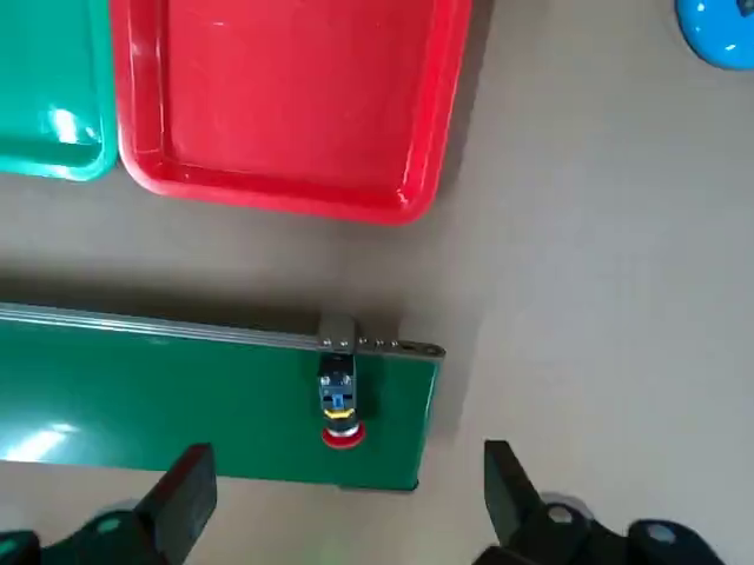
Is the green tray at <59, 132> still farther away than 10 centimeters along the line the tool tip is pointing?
Yes

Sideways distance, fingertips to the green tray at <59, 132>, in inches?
Left: 10.5 inches

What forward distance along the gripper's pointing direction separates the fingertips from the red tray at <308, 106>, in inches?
9.9 inches

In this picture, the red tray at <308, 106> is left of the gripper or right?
Left

